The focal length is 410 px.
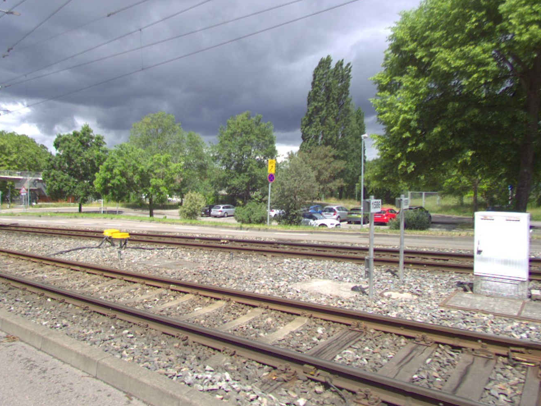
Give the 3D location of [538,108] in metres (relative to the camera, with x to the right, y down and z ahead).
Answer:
(9.25, -3.22, 15.63)

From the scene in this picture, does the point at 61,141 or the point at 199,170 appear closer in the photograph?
the point at 61,141

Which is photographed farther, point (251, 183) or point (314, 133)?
point (314, 133)

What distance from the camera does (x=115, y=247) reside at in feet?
36.6

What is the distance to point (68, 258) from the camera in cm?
966

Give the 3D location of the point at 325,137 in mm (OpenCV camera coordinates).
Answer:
(7693, -9259, 60682)

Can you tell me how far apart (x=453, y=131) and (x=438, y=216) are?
30.6 meters

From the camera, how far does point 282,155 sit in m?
56.2

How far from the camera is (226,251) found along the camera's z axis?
10643 millimetres

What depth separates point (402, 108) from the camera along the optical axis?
15084mm

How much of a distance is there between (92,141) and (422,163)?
4962 centimetres

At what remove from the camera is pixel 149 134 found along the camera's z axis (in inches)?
2439

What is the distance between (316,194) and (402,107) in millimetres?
13583

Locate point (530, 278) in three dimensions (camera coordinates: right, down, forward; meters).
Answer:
(3.32, 0.95, 5.81)

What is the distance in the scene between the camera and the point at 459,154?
15020 mm

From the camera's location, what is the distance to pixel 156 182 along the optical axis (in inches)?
1523

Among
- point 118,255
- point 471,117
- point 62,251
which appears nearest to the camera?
point 118,255

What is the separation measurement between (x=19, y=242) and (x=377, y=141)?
13.7 metres

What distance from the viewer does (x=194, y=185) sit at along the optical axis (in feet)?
208

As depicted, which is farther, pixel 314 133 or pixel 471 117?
pixel 314 133

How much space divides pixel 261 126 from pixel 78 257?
46239 millimetres

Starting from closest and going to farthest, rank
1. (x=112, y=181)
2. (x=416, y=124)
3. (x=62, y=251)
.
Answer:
(x=62, y=251) < (x=416, y=124) < (x=112, y=181)

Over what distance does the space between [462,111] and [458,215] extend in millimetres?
31152
